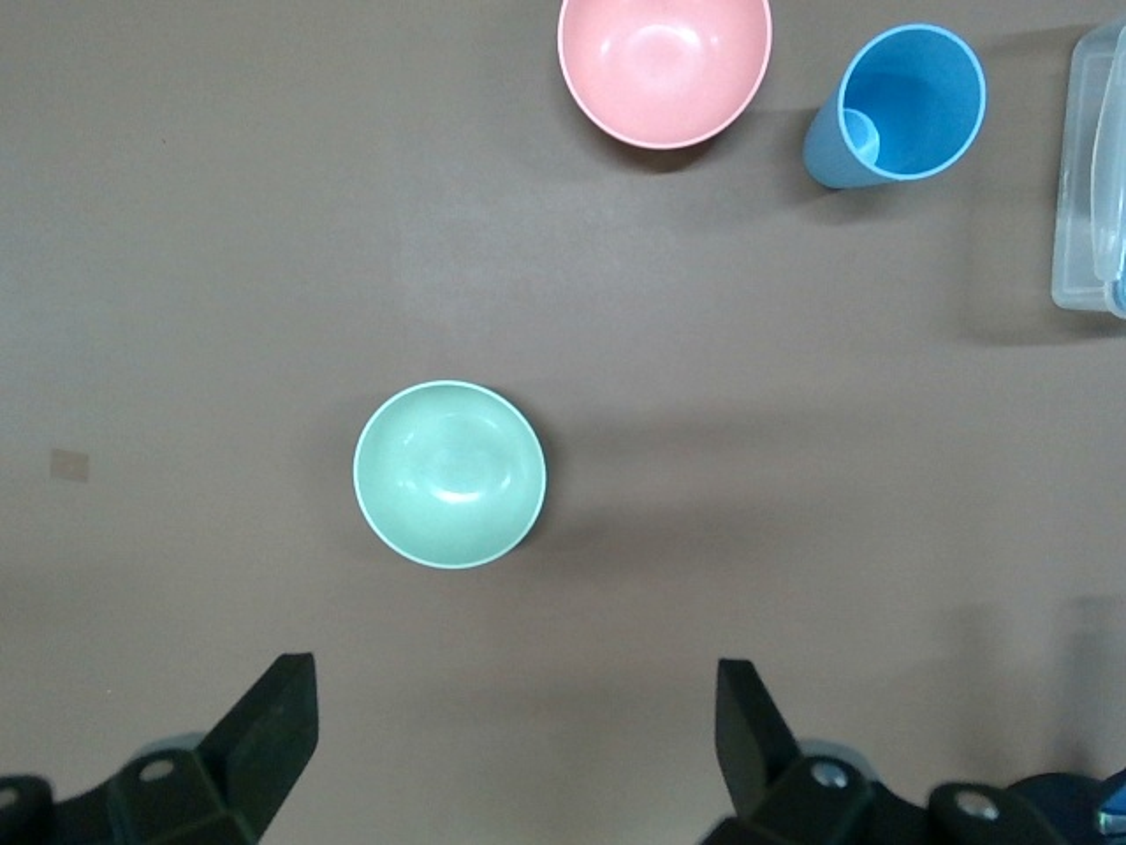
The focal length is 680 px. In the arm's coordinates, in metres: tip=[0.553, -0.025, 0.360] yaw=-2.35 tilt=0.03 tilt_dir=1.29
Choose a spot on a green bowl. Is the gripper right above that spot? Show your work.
Green bowl: at (447, 467)
Where the gripper would land: (561, 440)
Error right in the picture ≈ -0.087 m
Error up in the picture ≈ -0.019 m
Picture right, in the arm's axes = (cos(yaw), sin(yaw)) = (cos(-2.35), sin(-2.35)) = (-0.703, -0.711)
Picture up, in the arm's axes = (-sin(yaw), cos(yaw)) = (0.711, -0.703)
Move = error right × picture right + error up × picture up = -0.087 × (-0.703, -0.711) + (-0.019) × (0.711, -0.703) = (0.048, 0.075) m
New position = tip + move = (0.553, -0.025) + (0.048, 0.075) = (0.601, 0.050) m
Distance to move = √(0.048² + 0.075²) = 0.089 m
Lined up (within 0.02 m)? 0.089 ≥ 0.02, so no
